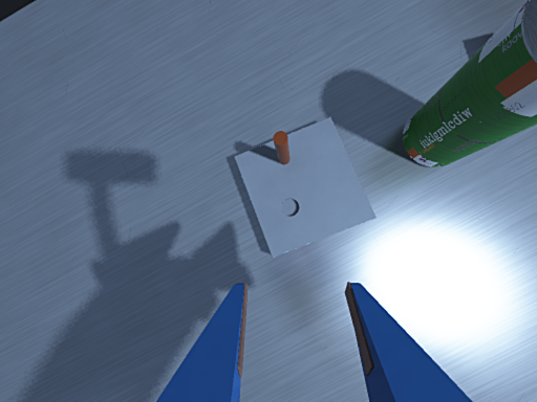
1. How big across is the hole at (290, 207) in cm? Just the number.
1.5
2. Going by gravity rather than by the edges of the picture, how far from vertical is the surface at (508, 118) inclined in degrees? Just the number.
0
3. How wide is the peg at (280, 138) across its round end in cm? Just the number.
1.0
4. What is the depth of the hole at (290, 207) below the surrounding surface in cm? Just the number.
0.5
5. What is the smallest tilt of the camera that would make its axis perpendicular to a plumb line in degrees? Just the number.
81
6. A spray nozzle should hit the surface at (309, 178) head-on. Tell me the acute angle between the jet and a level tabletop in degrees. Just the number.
90
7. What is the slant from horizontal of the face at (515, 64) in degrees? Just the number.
90
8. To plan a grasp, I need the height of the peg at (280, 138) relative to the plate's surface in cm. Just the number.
5.0
